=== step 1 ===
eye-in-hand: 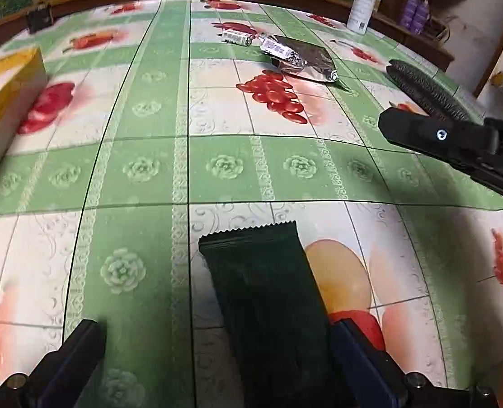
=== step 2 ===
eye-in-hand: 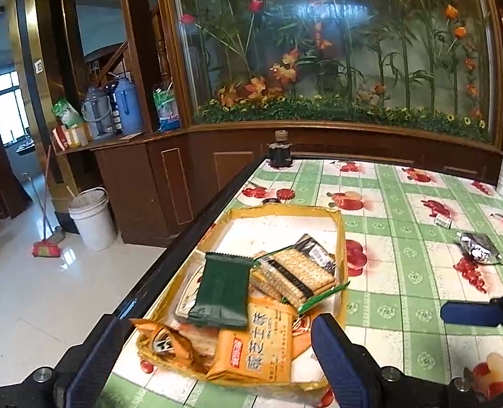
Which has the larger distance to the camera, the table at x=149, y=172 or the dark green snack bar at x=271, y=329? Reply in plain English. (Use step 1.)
Comparing how far the table at x=149, y=172 and the dark green snack bar at x=271, y=329 are from the camera, the farther is the table.
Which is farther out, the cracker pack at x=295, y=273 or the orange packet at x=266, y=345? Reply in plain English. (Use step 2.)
In terms of distance to the camera, between the cracker pack at x=295, y=273 and the orange packet at x=266, y=345 the larger belongs to the cracker pack.
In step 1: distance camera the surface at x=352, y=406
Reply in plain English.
Judging by eye, the surface at x=352, y=406 is 9.7 cm from the camera.
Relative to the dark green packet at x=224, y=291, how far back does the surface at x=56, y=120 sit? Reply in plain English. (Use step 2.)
Along the optical axis, the surface at x=56, y=120 lies beyond the dark green packet at x=224, y=291 by 133.0 cm.
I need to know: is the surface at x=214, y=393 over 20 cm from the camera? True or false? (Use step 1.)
false
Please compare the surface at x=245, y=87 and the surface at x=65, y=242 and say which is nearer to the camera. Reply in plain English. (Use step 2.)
Between the surface at x=245, y=87 and the surface at x=65, y=242, the one closer to the camera is the surface at x=245, y=87.
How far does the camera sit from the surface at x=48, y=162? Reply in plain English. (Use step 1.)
The surface at x=48, y=162 lies at roughly 15.2 cm from the camera.
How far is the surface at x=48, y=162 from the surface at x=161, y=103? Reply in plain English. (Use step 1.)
The distance separating the surface at x=48, y=162 and the surface at x=161, y=103 is roughly 9.8 cm.
